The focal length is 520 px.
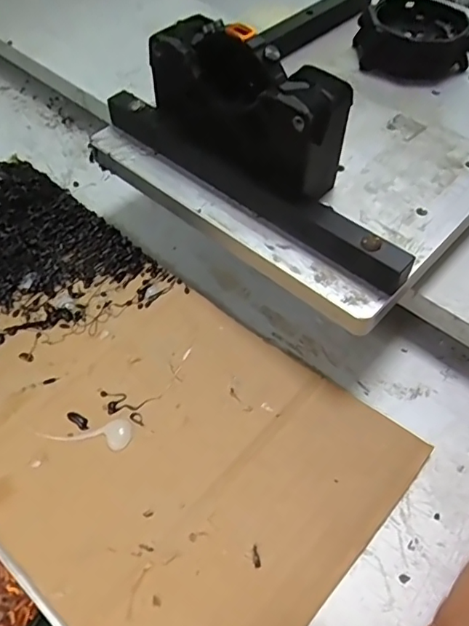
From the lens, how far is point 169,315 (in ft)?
0.712

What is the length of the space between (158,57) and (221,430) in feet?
0.476

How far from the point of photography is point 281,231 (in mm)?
200

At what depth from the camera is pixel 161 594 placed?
0.515ft

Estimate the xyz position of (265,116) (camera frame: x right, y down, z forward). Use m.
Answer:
(0.011, -0.069, 0.187)

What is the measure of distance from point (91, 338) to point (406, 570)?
0.465ft

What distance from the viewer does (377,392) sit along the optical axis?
20.4 cm

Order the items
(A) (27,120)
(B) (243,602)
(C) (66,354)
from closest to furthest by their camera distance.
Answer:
(B) (243,602) < (C) (66,354) < (A) (27,120)

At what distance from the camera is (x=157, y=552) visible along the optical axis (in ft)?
0.539

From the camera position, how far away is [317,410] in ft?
0.633

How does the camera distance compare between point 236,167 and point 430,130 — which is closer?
point 236,167

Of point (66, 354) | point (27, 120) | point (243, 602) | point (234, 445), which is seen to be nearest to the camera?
point (243, 602)

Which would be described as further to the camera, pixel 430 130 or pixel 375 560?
pixel 430 130

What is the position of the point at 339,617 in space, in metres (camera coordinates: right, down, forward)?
(0.032, 0.093, 0.155)

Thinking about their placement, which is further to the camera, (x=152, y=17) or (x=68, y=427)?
(x=152, y=17)

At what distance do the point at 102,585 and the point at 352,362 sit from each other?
4.78 inches

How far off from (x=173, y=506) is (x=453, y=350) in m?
0.130

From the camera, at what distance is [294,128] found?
0.179 m

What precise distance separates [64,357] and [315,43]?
21.2 centimetres

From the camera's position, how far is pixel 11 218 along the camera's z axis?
234 mm

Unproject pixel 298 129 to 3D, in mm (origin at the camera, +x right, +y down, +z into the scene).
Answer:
(22, -62, 179)

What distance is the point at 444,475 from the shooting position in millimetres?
182

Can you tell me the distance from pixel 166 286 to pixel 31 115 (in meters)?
0.163
